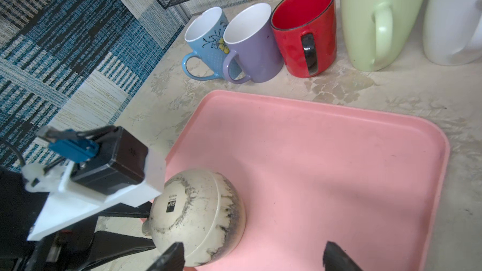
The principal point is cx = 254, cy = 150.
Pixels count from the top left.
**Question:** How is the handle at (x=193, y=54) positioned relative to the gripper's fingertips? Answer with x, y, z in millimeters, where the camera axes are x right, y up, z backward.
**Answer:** (-110, 217, -236)

